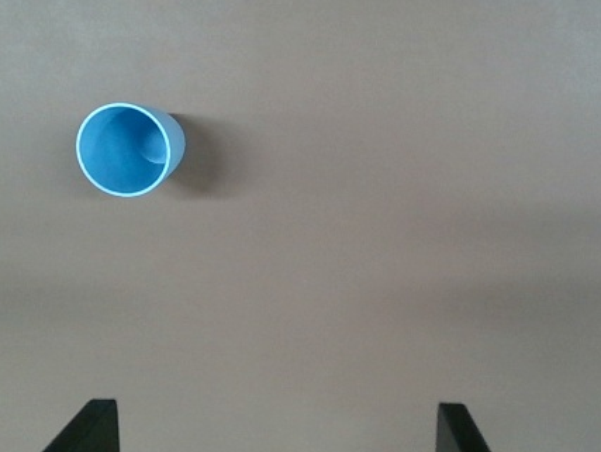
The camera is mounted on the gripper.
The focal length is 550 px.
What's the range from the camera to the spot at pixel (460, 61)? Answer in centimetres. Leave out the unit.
52.0
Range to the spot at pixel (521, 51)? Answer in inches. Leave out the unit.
20.3
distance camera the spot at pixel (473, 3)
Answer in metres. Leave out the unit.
0.508
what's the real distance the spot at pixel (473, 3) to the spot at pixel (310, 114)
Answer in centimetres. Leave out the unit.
18.8
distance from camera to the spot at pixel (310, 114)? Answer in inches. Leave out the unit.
21.2
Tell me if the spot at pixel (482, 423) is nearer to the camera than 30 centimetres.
No
